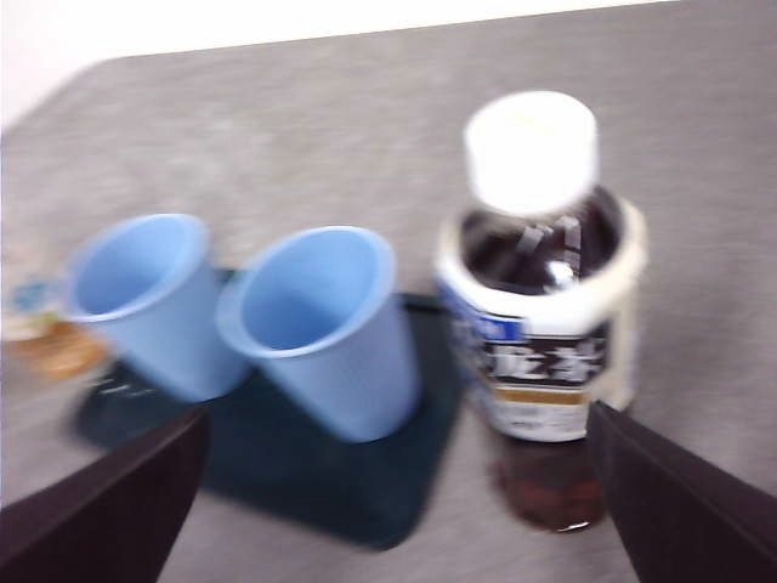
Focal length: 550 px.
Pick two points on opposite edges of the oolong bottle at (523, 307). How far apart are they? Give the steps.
Real size ≈ 5.9 cm
Opposite edges: (443, 300), (635, 318)
Size in pixels = √((635 - 443)² + (318 - 300)²) = 193 px
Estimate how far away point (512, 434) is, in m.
0.207
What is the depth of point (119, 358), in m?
0.403
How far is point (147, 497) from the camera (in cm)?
9.7
